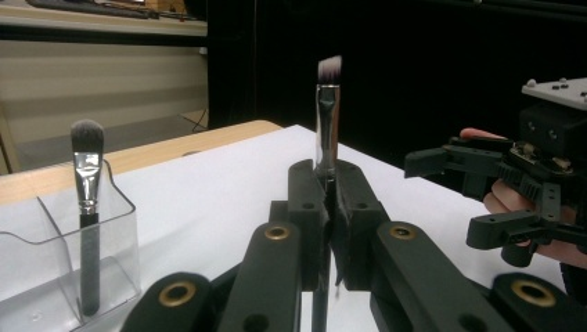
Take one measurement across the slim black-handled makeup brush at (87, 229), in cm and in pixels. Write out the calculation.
Real span ~ 13.9 cm
Edges: (87, 121), (87, 314)
Apparent span = 314 - 121 = 193 px
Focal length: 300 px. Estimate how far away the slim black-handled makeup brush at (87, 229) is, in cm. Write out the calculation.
Depth = focal length * real span / apparent span = 300 * 13.9 / 193 = 21.6 cm
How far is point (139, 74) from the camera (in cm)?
146.3
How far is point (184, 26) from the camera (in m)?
1.52
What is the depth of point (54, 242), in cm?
17.3
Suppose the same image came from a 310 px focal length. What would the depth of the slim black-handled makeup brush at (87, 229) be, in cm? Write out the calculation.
Depth = focal length * real span / apparent span = 310 * 13.9 / 193 = 22.3 cm
